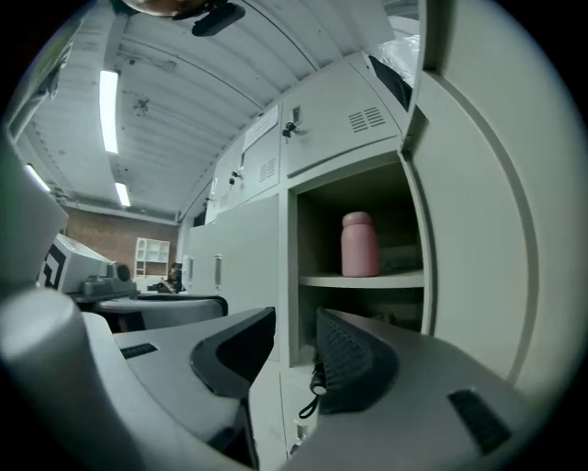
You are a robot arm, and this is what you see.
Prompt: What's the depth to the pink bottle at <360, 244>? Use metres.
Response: Around 0.261 metres

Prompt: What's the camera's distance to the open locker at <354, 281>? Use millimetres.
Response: Around 253 millimetres

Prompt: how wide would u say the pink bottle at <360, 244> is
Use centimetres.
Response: Around 7.4 centimetres

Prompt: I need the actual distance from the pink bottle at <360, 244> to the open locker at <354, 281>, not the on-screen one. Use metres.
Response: Around 0.074 metres

